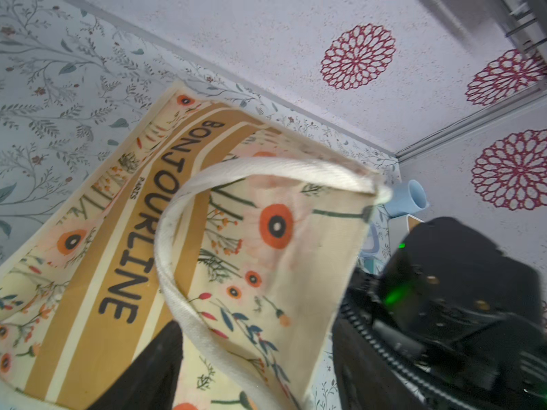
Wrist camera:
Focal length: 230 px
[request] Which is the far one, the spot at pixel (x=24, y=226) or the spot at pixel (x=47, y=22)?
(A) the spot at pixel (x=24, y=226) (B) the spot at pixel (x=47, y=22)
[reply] B
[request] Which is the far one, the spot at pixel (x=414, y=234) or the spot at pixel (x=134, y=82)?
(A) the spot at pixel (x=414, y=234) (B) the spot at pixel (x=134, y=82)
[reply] B
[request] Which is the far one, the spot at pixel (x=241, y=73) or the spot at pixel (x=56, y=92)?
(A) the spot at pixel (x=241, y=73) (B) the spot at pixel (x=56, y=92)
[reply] A
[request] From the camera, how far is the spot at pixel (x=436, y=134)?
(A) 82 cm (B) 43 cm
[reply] A
